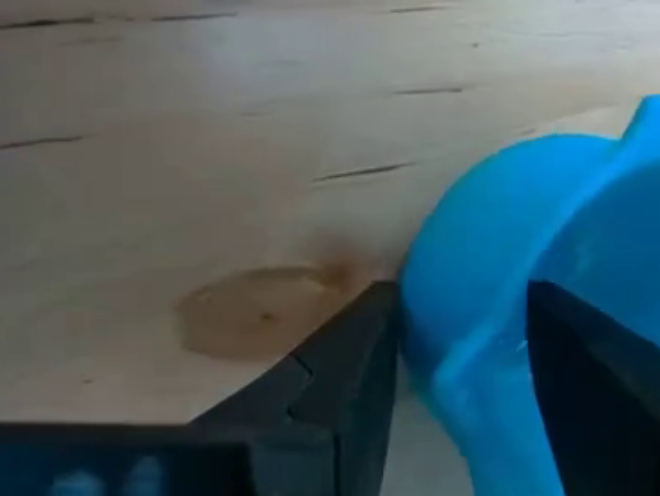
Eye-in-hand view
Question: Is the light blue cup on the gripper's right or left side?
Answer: right

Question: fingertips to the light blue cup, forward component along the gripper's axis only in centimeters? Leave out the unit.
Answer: 1.1

